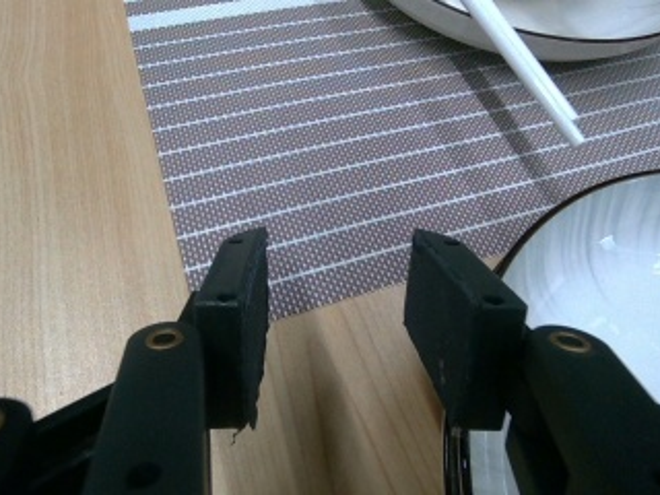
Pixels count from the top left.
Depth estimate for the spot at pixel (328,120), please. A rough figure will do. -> 19 centimetres
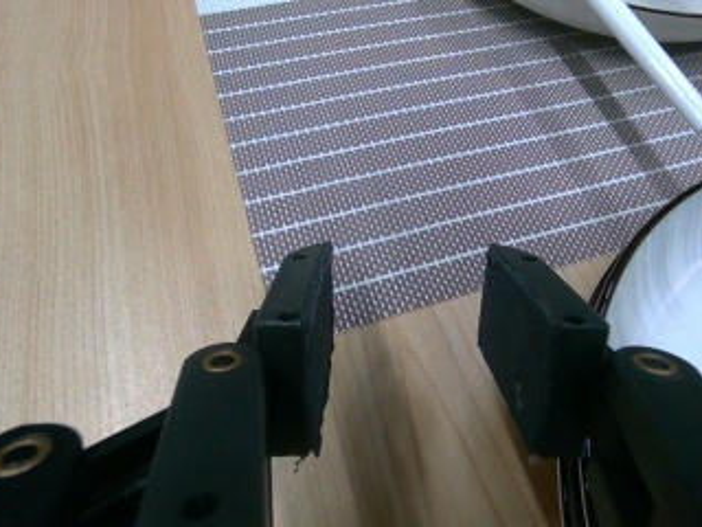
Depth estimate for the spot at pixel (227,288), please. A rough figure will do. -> 14 centimetres
